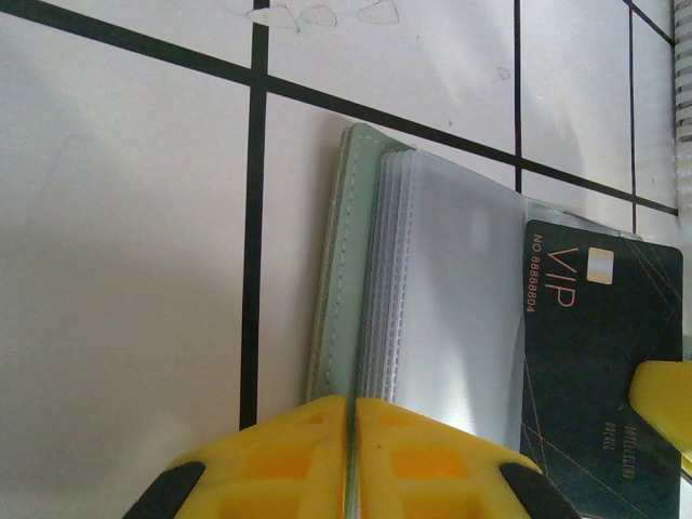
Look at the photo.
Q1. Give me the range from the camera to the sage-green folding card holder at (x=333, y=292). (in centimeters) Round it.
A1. Approximately 10 centimetres

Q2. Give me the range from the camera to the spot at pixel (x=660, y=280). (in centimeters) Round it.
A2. Approximately 14 centimetres

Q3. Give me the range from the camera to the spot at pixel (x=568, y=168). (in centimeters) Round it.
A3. Approximately 17 centimetres

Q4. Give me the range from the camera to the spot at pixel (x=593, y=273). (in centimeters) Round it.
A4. Approximately 14 centimetres

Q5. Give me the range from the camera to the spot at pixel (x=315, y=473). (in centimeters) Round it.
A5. Approximately 6 centimetres

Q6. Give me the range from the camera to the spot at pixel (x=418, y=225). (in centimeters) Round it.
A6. Approximately 10 centimetres

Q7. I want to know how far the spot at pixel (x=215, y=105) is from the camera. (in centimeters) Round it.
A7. Approximately 9 centimetres

